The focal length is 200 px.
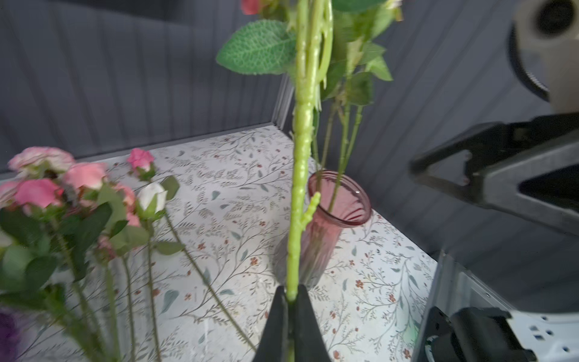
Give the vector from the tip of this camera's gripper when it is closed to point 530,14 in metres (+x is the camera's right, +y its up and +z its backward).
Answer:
(0.154, 0.150, -0.035)

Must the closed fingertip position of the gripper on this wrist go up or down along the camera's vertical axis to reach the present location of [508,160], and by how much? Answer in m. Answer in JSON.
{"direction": "up", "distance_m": 0.061}

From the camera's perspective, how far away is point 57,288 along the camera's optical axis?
285 mm

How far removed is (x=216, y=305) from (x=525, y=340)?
1.472 ft

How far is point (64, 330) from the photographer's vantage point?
10.48 inches

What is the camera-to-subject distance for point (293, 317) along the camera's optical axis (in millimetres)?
78

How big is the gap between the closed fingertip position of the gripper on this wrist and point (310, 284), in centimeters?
31.0

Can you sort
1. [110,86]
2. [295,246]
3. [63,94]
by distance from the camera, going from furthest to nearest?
[110,86]
[63,94]
[295,246]

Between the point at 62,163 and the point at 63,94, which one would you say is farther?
the point at 63,94

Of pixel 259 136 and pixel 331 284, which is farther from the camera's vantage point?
pixel 259 136

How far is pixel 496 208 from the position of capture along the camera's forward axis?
101 millimetres

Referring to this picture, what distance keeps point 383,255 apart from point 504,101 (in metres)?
0.418

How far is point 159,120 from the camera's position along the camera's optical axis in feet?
1.803

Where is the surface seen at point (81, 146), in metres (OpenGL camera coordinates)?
(-0.476, 0.075, -0.462)

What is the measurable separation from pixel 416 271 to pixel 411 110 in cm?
40.0

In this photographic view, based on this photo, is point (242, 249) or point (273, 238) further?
point (273, 238)

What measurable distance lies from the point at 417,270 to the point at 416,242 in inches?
6.16

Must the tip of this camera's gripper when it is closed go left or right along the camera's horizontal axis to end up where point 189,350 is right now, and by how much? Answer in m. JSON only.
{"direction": "left", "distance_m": 0.143}

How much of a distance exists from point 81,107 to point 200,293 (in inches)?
17.22

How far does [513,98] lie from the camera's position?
1.407ft

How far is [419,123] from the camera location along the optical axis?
555 mm

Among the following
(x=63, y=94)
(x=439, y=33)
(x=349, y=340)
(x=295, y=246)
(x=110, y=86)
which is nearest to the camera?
(x=295, y=246)

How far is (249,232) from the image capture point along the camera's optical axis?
0.454 metres

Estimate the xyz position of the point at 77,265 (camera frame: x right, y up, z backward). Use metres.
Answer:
(-0.297, -0.110, -0.283)

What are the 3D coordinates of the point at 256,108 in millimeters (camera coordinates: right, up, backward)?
(-129, 261, -777)

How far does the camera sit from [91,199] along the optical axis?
1.053ft

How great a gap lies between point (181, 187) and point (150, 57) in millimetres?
281
